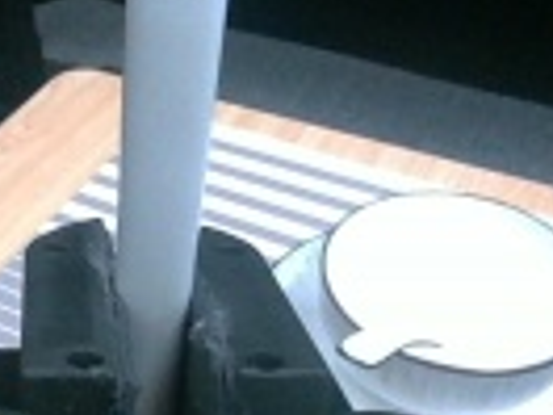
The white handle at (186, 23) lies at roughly 74 mm from the camera.
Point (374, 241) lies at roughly 453 mm from the camera.
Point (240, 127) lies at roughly 638 mm from the camera.
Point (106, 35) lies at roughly 1743 mm from the camera.
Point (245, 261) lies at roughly 101 mm from the camera.
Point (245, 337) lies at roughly 85 mm from the camera.
